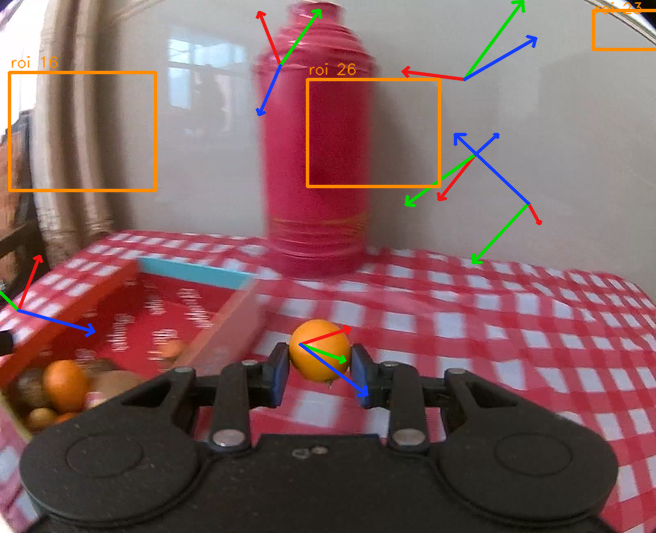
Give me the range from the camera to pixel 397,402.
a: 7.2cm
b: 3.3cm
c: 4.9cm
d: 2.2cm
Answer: a
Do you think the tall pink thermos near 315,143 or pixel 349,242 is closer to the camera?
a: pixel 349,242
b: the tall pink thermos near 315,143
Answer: b
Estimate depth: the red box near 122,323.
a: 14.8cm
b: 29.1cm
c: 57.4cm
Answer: b
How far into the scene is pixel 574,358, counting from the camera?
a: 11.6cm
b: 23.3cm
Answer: b
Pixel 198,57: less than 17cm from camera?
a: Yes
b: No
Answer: b
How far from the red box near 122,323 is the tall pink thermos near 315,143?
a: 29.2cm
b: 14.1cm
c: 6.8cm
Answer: a
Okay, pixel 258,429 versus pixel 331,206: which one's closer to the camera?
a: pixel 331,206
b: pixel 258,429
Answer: b
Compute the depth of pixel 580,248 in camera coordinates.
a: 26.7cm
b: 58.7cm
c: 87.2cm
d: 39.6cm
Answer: d
